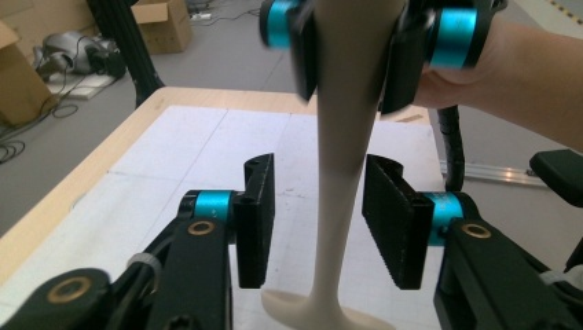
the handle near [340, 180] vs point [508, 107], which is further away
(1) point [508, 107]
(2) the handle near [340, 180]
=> 1
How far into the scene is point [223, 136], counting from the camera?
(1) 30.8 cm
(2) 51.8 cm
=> 2
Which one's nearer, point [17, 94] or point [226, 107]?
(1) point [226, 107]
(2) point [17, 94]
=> 1
